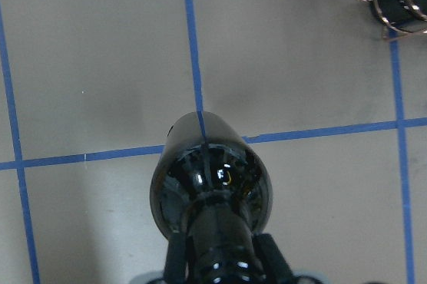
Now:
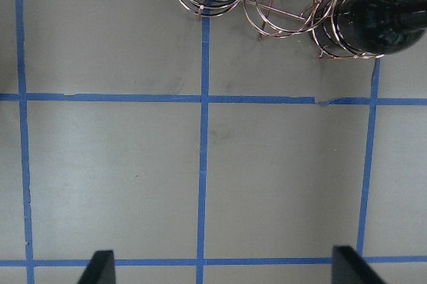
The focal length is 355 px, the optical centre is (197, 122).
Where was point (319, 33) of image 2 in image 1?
out of view
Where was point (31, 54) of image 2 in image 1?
[209, 99]
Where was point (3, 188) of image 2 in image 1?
hidden
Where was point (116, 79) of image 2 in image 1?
[301, 114]
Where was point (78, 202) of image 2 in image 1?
hidden
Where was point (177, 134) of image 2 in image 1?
[374, 166]
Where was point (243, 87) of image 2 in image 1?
out of view
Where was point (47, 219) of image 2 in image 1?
hidden
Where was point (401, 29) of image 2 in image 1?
out of view
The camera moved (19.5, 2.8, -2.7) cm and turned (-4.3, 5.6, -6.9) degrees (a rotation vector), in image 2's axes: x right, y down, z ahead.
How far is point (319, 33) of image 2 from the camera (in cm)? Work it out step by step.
Match in image 1: out of view, so can't triangulate
Depth ~ 44.5 cm
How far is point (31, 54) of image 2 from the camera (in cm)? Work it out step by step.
Match in image 1: (209, 99)
Lens distortion: small
With the camera's turn undone = (209, 99) rotated by (4.3, -5.6, 6.9) degrees = (179, 72)
Parallax in x = 179 - 31 = 148 px
Pixels from centre = 179 - 197 = -18 px
Depth = (focal length * move right - pixels from centre * move ahead) / parallax = (355 * 19.5 - (-18) * (-2.7)) / 148 = (6922.5 - 48.6) / 148 = 6873.9 / 148 = 46.4 cm
